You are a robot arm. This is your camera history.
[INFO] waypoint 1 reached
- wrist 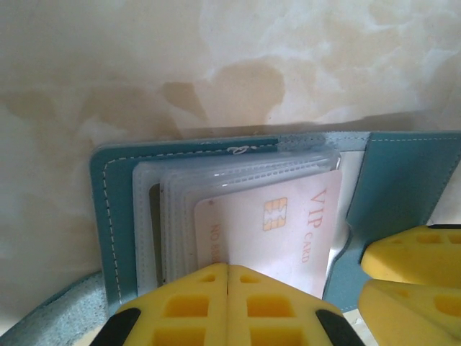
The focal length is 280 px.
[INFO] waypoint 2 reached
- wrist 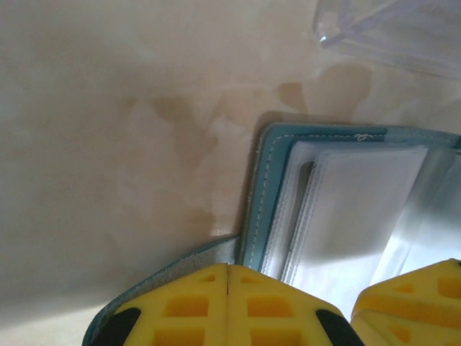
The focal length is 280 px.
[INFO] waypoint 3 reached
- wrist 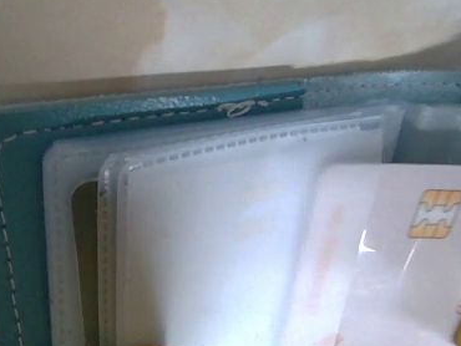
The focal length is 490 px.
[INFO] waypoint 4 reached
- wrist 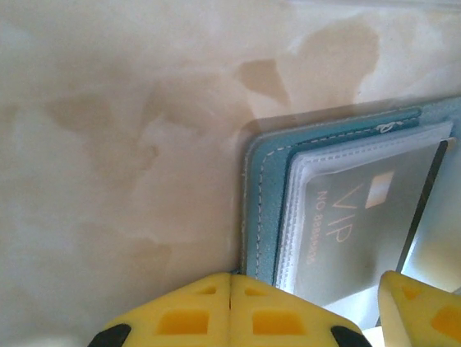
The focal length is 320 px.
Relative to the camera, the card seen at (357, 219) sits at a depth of 0.097 m.
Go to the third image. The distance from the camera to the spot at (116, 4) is 0.068 m.
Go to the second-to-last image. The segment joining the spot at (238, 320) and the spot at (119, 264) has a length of 0.033 m.
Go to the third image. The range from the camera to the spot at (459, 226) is 0.107 m.
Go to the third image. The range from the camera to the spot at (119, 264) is 0.074 m.
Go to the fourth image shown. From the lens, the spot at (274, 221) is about 0.085 m away.
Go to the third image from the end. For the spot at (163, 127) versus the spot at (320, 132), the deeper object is the spot at (320, 132).
